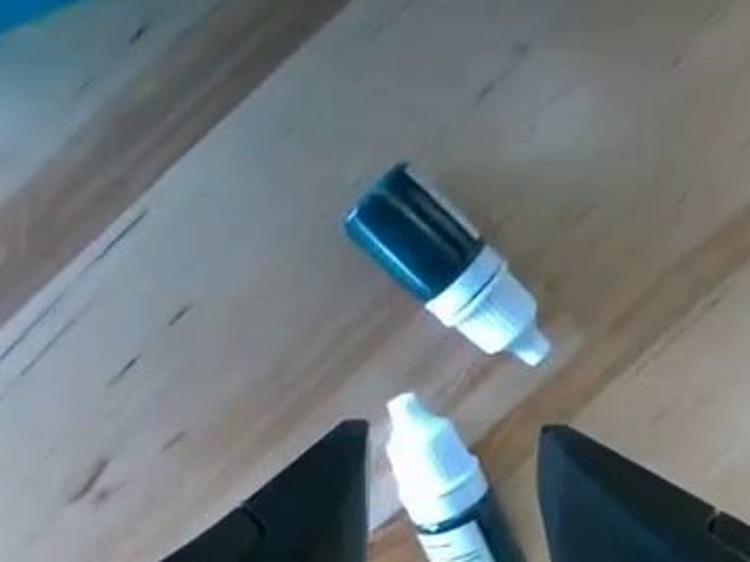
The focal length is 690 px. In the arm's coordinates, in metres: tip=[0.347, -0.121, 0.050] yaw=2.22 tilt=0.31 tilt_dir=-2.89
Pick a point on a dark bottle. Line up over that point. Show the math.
Dark bottle: pixel (438, 271)
Spot straight below the gripper: (433, 422)
Offset right in the image ≈ 0.000 m
Offset up in the image ≈ 0.031 m
Image right, in the arm's axes = (cos(yaw), sin(yaw)) = (cos(2.22), sin(2.22)) = (-0.605, 0.797)
Image up, in the arm's axes = (-sin(yaw), cos(yaw)) = (-0.797, -0.605)
Move = offset right · image right + offset up · image up = 0.000 · (-0.605, 0.797) + 0.031 · (-0.797, -0.605) = (-0.025, -0.019) m
New position = tip + move = (0.347, -0.121) + (-0.025, -0.019) = (0.322, -0.140) m
Distance to move = √((-0.025)² + (-0.019)²) = 0.031 m
Lined up before moving (within 0.02 m)? 0.031 ≥ 0.02, so no
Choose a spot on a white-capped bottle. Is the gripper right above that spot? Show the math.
White-capped bottle: pixel (444, 522)
Spot straight below the gripper: (433, 422)
Offset right in the image ≈ 0.002 m
Offset up in the image ≈ -0.020 m
Image right, in the arm's axes = (cos(yaw), sin(yaw)) = (cos(2.22), sin(2.22)) = (-0.605, 0.797)
Image up, in the arm's axes = (-sin(yaw), cos(yaw)) = (-0.797, -0.605)
Move = offset right · image right + offset up · image up = 0.002 · (-0.605, 0.797) + (-0.020) · (-0.797, -0.605) = (0.015, 0.014) m
New position = tip + move = (0.347, -0.121) + (0.015, 0.014) = (0.362, -0.107) m
Distance to move = √(0.015² + 0.014²) = 0.021 m
Lined up (within 0.02 m)? 0.021 ≥ 0.02, so no
